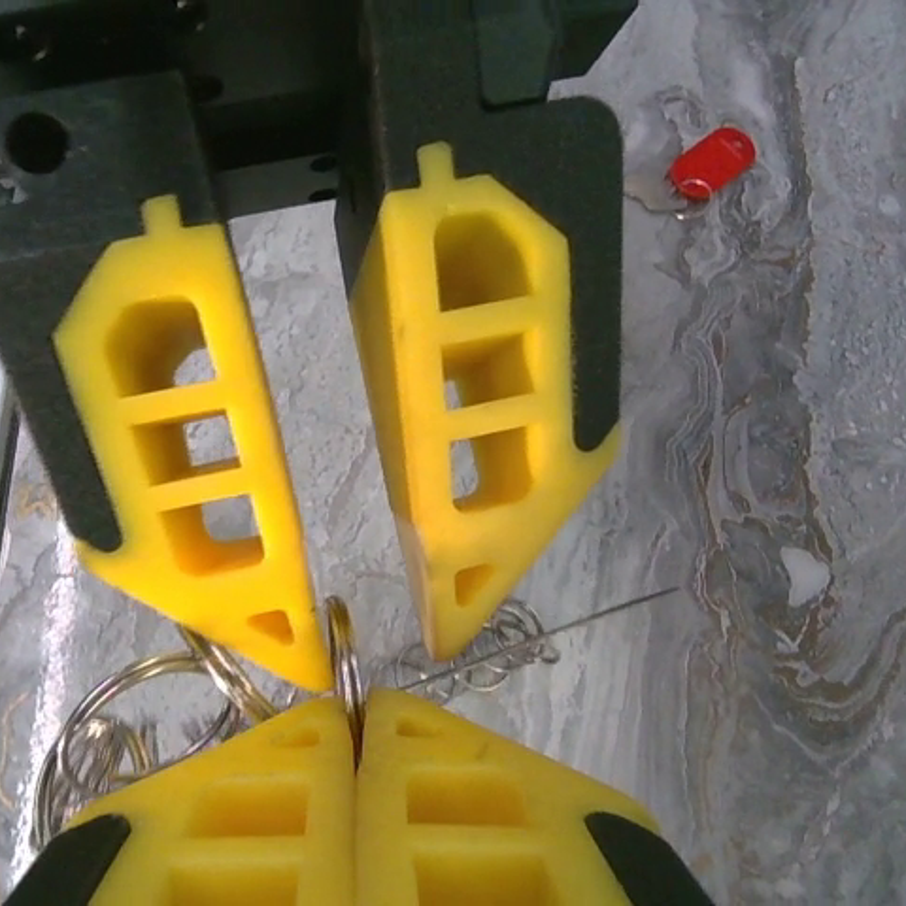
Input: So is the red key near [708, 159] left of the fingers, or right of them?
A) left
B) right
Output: B
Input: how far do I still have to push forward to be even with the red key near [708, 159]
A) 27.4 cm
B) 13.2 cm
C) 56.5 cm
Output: A
